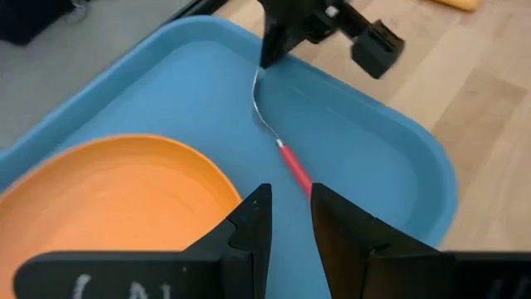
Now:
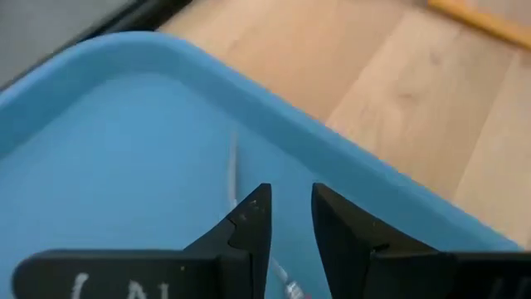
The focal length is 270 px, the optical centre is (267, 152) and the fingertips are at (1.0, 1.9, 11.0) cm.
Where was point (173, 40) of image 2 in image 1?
[221, 19]
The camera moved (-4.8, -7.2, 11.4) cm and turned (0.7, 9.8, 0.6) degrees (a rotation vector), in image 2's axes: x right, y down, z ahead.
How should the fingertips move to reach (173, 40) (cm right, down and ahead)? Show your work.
In image 1: (221, 19)
Lens distortion: small
With the camera's turn undone = (221, 19) rotated by (-0.7, -9.8, -0.6) degrees = (171, 18)
Parallax in y = 18 - 40 = -22 px
Pixels from centre = 18 - 152 = -134 px
Depth = (focal length · move down - pixels from centre · move ahead) / parallax = (270 · (-7.2) - (-134) · 11.4) / (-22) = (-1944 - (-1527.6)) / (-22) = -416.4 / (-22) = 18.9 cm
Right of the camera = (x - centre x) · depth / focal length = (173 - 267) · 18.9 / 270 = -6.6 cm
Down from the camera = (y - centre y) · depth / focal length = (40 - 152) · 18.9 / 270 = -7.8 cm
Offset = (right, down, depth) - fingertips = (-6.6, -7.8, 18.9) - (1.0, 1.9, 11.0) = (-7.6, -9.7, 7.9) cm
Between the fingers? no
